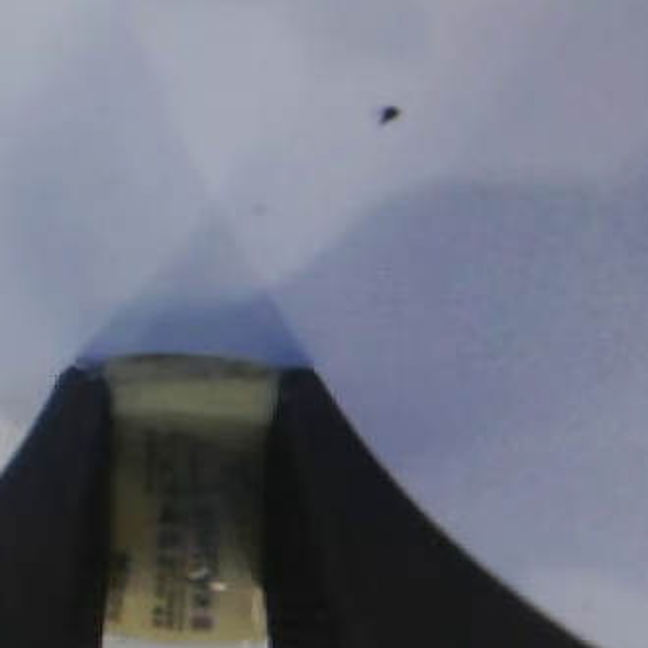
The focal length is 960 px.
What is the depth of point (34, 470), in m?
0.09
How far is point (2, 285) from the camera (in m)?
0.12
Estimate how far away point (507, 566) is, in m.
0.12
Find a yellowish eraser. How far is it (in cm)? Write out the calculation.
Location: (191, 413)
Endpoints: (190, 356), (190, 643)
Size in pixels = 643 - 356 = 287 px
Physical size ≈ 3.2 cm
Depth = focal length × physical size / size in pixels = 960 × 3.2 / 287 = 10.7 cm
